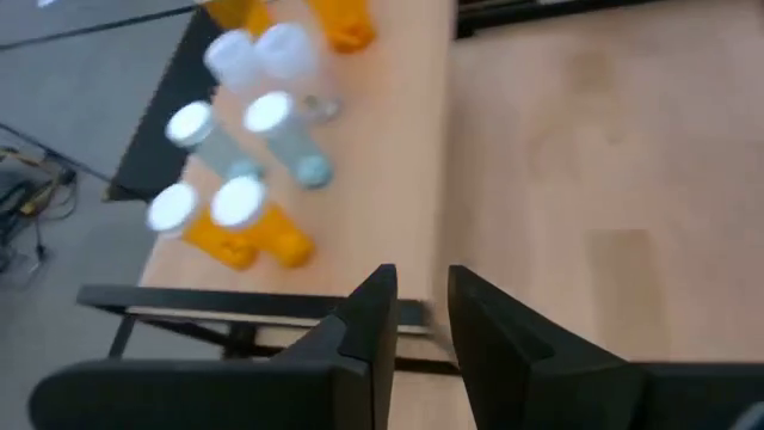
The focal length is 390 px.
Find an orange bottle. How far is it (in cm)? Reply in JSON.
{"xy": [179, 219], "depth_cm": 18.0}
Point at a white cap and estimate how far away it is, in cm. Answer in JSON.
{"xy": [240, 197], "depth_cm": 17.3}
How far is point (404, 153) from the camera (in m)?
0.237
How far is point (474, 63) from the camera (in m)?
0.456
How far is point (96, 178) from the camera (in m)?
1.954
